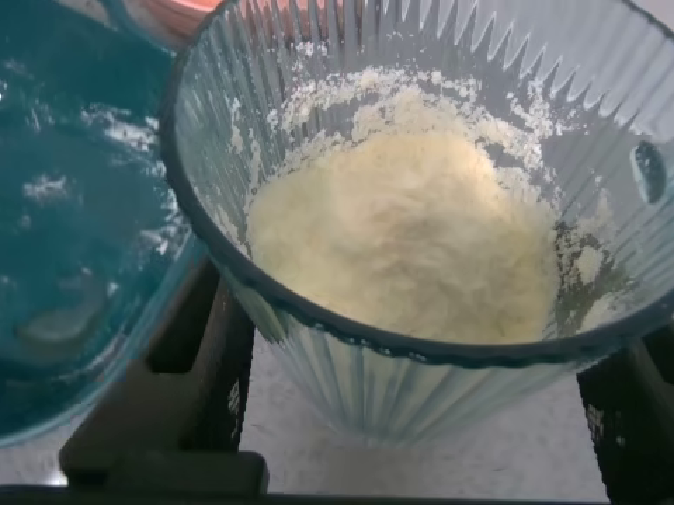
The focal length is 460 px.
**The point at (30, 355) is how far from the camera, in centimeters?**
26.4 centimeters.

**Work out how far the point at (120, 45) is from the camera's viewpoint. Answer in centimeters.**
24.6 centimeters.

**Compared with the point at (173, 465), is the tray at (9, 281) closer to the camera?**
No.

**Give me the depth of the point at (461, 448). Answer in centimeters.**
30.8 centimeters.

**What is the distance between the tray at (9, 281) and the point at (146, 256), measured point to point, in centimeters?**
7.4 centimeters.

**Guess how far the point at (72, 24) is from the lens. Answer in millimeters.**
245 millimeters.

